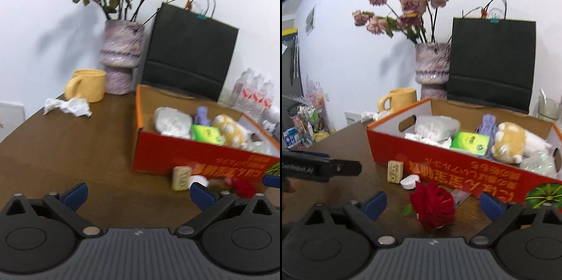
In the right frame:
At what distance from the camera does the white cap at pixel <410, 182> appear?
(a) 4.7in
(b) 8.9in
(b) 8.9in
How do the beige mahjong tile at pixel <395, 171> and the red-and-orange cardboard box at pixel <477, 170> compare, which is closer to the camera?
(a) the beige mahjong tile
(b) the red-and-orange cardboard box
(b) the red-and-orange cardboard box
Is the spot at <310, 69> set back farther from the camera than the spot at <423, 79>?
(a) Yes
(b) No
(a) Yes
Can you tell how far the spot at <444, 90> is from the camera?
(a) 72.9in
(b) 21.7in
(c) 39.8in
(b) 21.7in
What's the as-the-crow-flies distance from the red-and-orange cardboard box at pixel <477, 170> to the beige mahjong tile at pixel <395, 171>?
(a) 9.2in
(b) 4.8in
(b) 4.8in
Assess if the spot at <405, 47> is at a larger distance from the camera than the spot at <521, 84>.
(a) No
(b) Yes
(b) Yes
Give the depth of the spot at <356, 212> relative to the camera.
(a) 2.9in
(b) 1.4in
(a) 2.9in
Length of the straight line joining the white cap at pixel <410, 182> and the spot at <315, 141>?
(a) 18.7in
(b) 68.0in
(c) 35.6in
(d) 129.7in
(b) 68.0in
